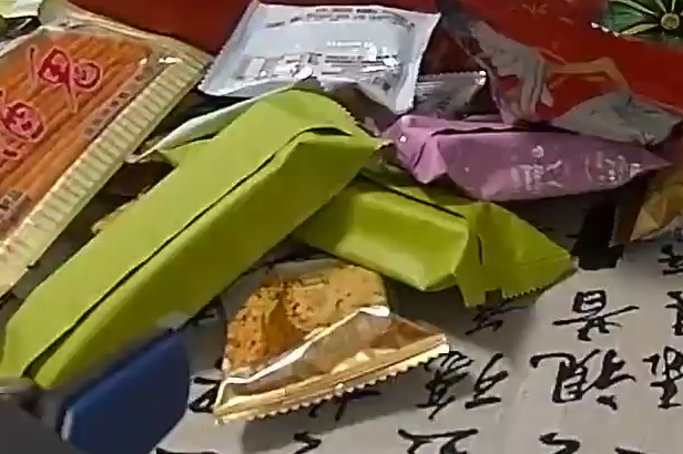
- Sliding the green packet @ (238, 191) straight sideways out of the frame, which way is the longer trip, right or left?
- right
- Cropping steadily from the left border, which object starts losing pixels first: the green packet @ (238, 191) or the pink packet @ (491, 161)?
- the green packet
